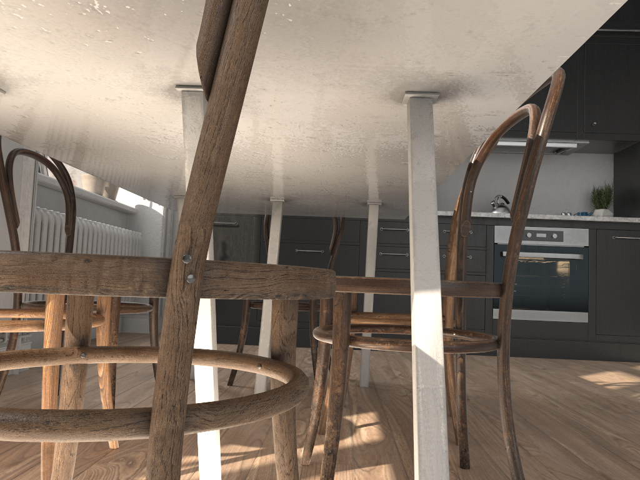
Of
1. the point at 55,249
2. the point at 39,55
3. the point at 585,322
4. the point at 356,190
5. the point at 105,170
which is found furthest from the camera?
the point at 585,322

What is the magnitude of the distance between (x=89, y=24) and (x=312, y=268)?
0.46 m

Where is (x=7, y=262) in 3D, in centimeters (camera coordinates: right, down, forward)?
(-22, 1, 38)

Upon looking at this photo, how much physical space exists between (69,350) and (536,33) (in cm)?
71

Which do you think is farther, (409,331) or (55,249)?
(55,249)

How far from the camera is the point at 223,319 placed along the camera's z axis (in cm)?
374

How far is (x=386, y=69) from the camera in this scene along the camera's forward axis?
0.81 meters

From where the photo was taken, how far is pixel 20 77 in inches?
35.4

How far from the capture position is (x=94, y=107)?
105 cm

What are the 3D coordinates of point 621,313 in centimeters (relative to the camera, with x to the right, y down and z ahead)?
(199, 45, 366)

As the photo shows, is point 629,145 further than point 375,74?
Yes

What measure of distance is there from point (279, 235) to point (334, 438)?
1167 mm

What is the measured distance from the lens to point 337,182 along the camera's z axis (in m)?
1.73

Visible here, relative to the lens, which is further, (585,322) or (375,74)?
(585,322)

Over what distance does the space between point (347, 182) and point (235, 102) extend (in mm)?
1349

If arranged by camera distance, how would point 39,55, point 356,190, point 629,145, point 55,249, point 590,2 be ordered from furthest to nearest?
point 629,145 > point 55,249 > point 356,190 > point 39,55 > point 590,2

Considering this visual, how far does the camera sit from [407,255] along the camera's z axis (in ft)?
12.2

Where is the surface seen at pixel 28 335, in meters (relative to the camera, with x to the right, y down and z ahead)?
(-1.28, 0.40, 2.42)

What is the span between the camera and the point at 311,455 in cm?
133

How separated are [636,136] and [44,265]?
438cm

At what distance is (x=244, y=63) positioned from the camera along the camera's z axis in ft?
1.26

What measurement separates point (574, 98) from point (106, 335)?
12.2ft

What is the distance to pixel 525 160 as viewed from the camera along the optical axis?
1.06 metres
